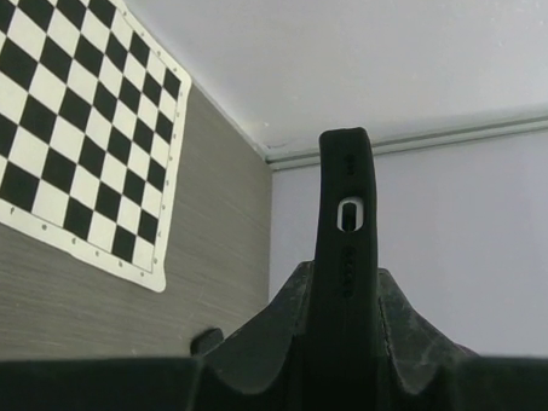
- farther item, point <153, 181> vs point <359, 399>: Point <153, 181>.
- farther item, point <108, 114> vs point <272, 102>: Point <272, 102>.
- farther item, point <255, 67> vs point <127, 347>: Point <255, 67>.
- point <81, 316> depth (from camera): 55.7 centimeters.
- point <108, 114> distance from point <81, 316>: 23.2 centimeters.
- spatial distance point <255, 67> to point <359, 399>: 78.9 centimeters.
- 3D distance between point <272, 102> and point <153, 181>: 31.2 centimeters.
